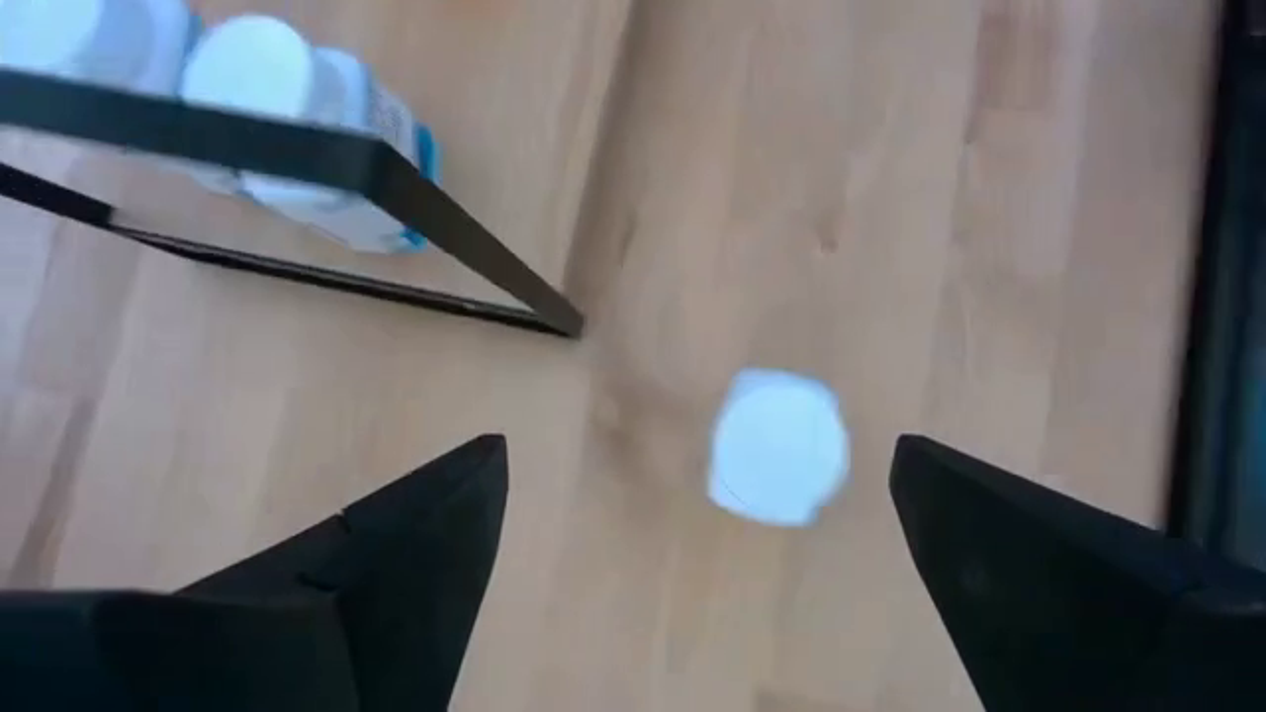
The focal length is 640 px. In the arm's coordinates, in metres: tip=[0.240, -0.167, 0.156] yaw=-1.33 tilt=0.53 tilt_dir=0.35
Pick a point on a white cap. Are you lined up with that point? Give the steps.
White cap: at (780, 436)
Where the gripper would land: (690, 476)
Offset right in the image: about 0.026 m
Offset up in the image: about 0.011 m
Image right, in the arm's axes = (cos(yaw), sin(yaw)) = (cos(-1.33), sin(-1.33)) = (0.238, -0.971)
Image up, in the arm's axes = (-sin(yaw), cos(yaw)) = (0.971, 0.238)
Move = offset right * image right + offset up * image up = 0.026 * (0.238, -0.971) + 0.011 * (0.971, 0.238) = (0.017, -0.023) m
Goal = tip + move = (0.240, -0.167) + (0.017, -0.023) = (0.257, -0.190) m
Length of the move = sqrt(0.017^2 + (-0.023)^2) = 0.029 m
Lined up (within 0.02 m)? 0.029 >= 0.02, so no
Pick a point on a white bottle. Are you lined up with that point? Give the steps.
White bottle: at (258, 72)
Where the gripper would land: (690, 476)
Offset right in the image: about -0.115 m
Offset up in the image: about 0.106 m
Image right, in the arm's axes = (cos(yaw), sin(yaw)) = (cos(-1.33), sin(-1.33)) = (0.238, -0.971)
Image up, in the arm's axes = (-sin(yaw), cos(yaw)) = (0.971, 0.238)
Move = offset right * image right + offset up * image up = -0.115 * (0.238, -0.971) + 0.106 * (0.971, 0.238) = (0.076, 0.137) m
Goal = tip + move = (0.240, -0.167) + (0.076, 0.137) = (0.316, -0.030) m
Length of the move = sqrt(0.076^2 + 0.137^2) = 0.157 m
Lined up (within 0.02 m)? 0.157 >= 0.02, so no
